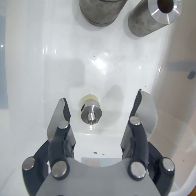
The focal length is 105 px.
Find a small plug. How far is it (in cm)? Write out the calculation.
Location: (90, 113)
Edge pixels: (81, 113), (100, 106)
Apparent size = sqrt((100 - 81)^2 + (113 - 106)^2) = 20 px
Real size: about 2.3 cm
Distance = focal length * real size / apparent size = 105 * 2.3 / 20 = 12.1 cm
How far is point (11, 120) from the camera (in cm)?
15.5
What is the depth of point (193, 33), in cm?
11.6
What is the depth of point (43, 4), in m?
0.119
